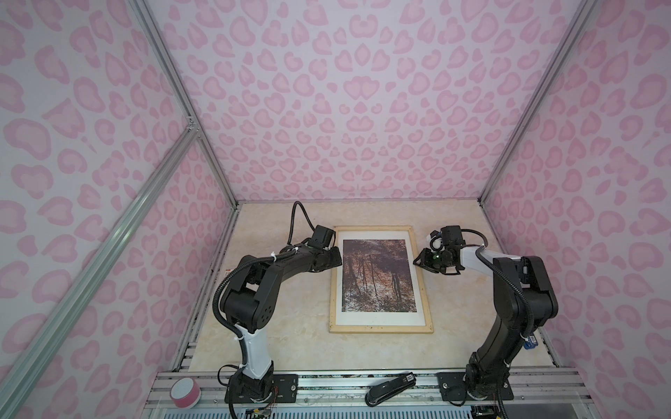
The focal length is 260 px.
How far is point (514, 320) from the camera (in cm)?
51.2
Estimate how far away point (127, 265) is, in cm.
68.2
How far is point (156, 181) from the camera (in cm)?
73.7
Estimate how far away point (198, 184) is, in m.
1.003
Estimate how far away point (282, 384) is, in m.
0.749
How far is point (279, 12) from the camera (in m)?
0.732
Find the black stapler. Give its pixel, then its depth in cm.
(381, 391), 69.5 cm
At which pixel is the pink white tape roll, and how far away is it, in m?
(185, 392), 0.691 m
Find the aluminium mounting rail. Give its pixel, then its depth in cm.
(177, 393), 68.9 cm
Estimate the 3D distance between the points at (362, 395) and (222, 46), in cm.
110.2
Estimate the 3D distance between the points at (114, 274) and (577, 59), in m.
1.388
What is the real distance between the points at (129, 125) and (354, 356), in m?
0.909
